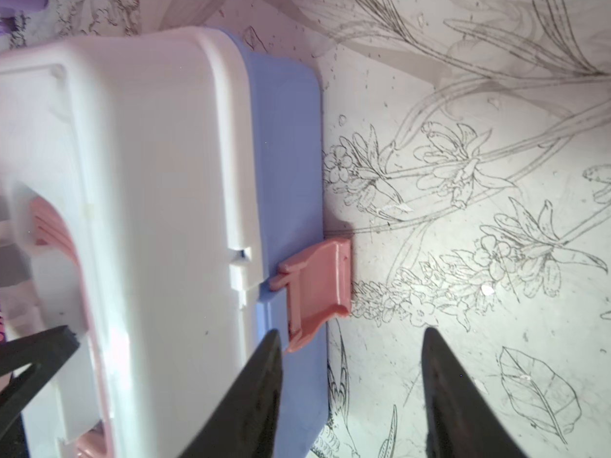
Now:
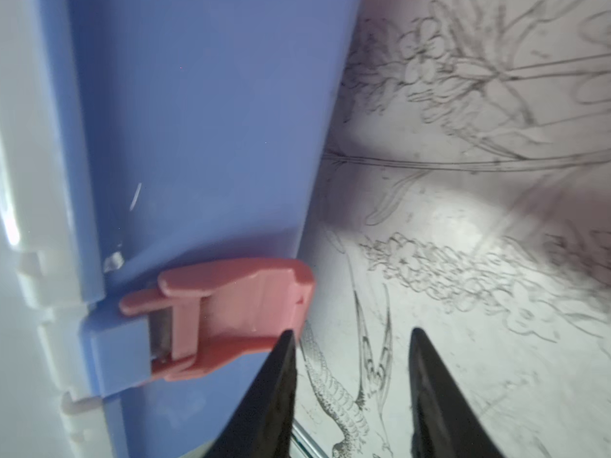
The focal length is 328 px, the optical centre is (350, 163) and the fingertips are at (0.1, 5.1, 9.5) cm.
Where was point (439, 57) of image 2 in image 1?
[348, 167]
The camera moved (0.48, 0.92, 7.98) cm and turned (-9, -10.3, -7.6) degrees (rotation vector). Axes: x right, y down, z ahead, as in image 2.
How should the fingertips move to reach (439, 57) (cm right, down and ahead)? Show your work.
Same point in image 1: (348, 167)
Lens distortion: small, but non-square pixels can throw off triangulation
Depth by eye ≈ 12.1 cm
Right of the camera ≈ 3.3 cm
Down from the camera ≈ -3.6 cm
Offset = (right, down, depth) − fingertips = (3.3, -3.6, 12.1) − (0.1, 5.1, 9.5) = (3.2, -8.7, 2.6) cm
Between the fingers? no
